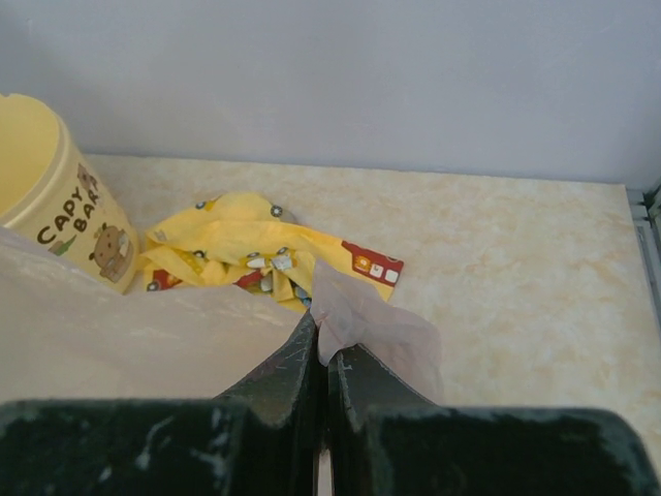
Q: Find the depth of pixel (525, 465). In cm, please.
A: 3.0 cm
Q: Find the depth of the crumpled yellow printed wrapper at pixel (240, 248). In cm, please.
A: 64.8 cm
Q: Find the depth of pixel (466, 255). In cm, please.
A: 65.9 cm
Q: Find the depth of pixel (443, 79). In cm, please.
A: 59.8 cm
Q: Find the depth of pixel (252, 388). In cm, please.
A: 8.0 cm
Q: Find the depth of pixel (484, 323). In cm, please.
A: 60.1 cm
